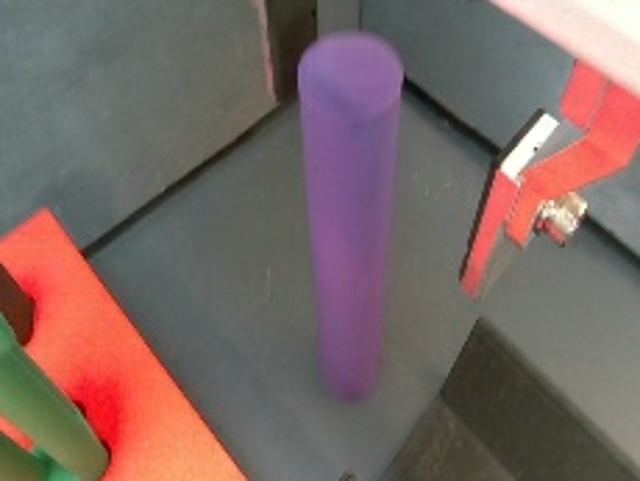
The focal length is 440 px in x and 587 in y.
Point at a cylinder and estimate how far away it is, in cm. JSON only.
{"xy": [349, 82], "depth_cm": 13.1}
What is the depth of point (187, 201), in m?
0.31
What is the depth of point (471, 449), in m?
0.22
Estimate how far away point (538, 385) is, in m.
0.21
